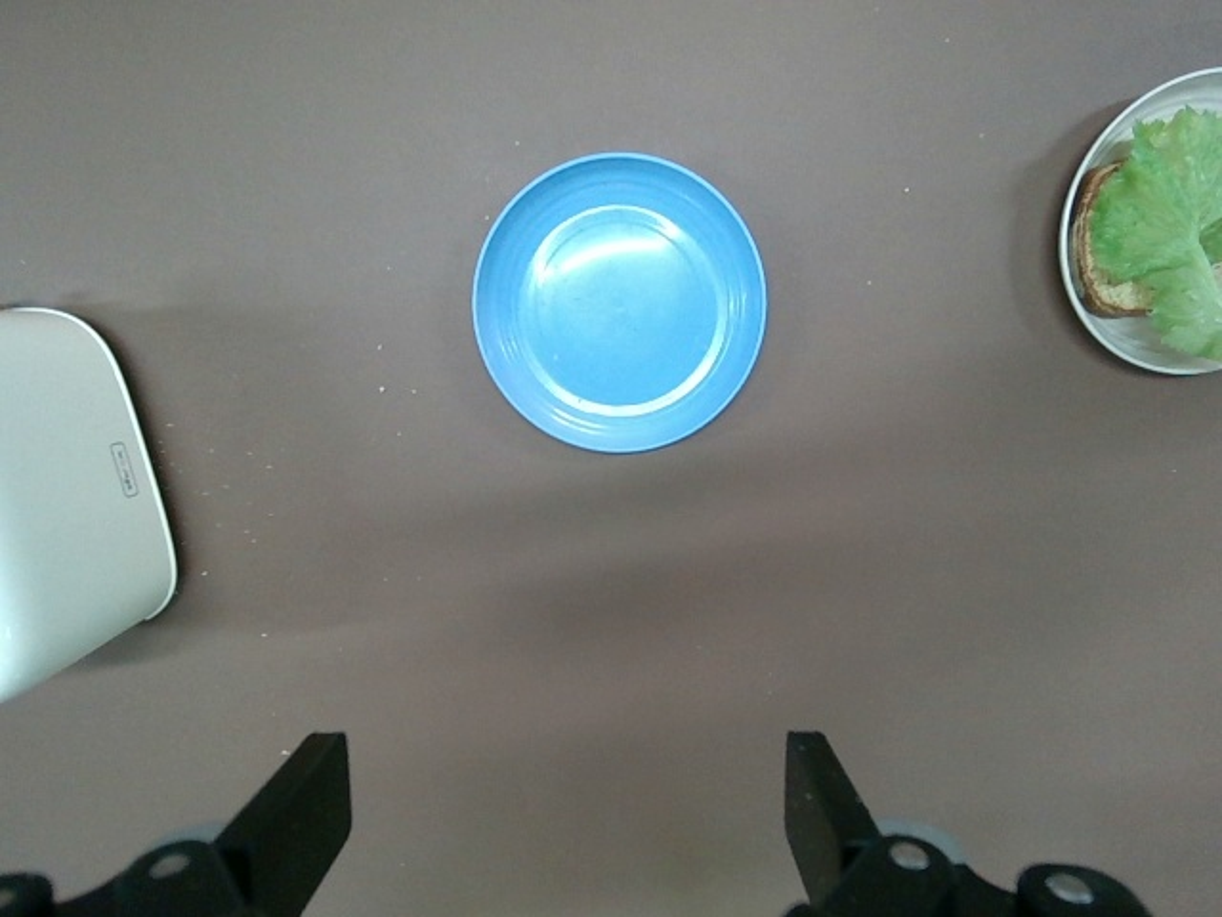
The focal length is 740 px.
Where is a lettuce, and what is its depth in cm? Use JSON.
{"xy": [1156, 220], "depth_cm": 47.6}
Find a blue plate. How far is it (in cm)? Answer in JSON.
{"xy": [621, 300], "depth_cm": 51.3}
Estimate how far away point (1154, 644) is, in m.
0.582
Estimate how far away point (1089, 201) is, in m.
0.494
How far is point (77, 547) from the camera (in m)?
0.443
